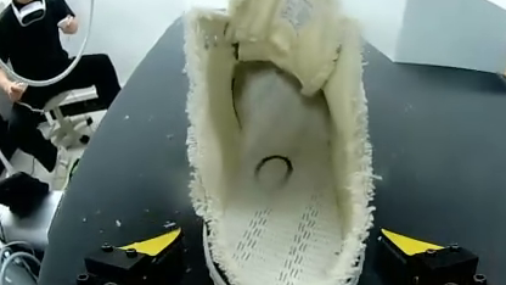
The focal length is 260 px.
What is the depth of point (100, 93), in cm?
111.9
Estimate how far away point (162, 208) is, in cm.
14.7
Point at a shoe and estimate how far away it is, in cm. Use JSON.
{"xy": [277, 135], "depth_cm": 18.3}
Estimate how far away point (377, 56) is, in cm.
35.2
